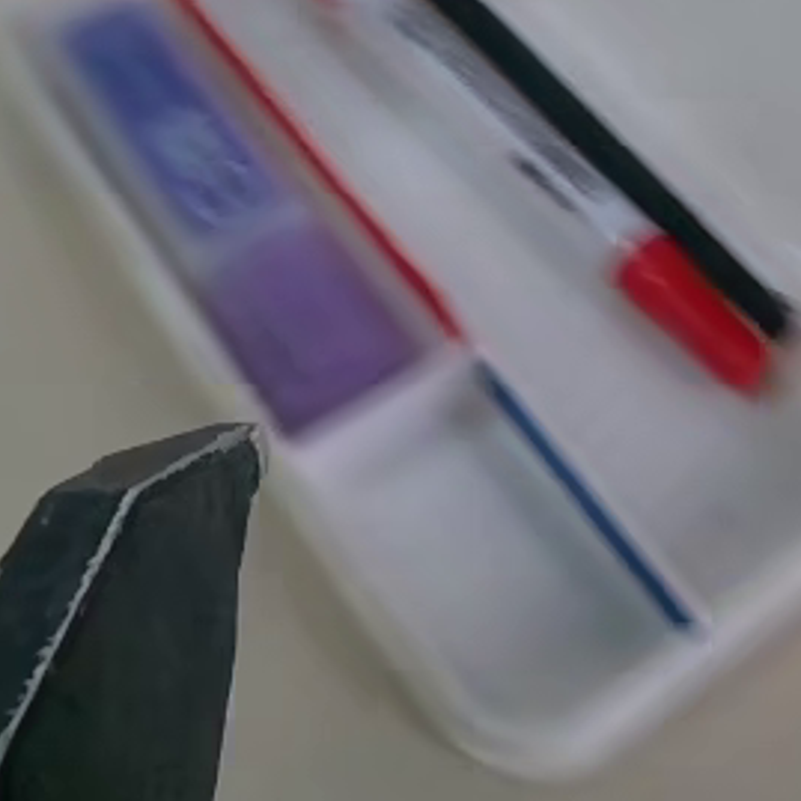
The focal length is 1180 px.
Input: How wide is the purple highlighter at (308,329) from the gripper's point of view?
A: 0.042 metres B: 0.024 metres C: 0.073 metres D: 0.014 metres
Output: B
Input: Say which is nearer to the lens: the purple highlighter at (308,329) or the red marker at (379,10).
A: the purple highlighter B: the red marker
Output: A
